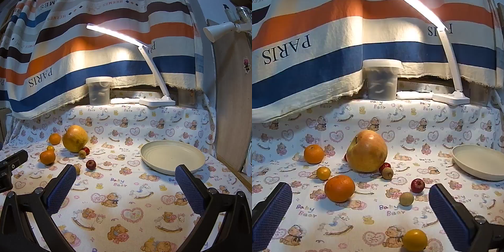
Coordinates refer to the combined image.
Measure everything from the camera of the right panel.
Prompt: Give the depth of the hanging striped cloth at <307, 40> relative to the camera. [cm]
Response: Close to 31.6cm.

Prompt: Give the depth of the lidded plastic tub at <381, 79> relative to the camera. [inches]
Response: Close to 15.5in.

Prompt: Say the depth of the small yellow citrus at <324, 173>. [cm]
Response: Roughly 30.6cm.

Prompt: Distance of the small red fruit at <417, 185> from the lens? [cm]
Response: About 26.3cm from the camera.

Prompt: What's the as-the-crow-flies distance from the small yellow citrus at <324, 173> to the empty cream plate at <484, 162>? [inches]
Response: My estimate is 16.3in.

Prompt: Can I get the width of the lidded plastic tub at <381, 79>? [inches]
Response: That'd be about 3.4in.

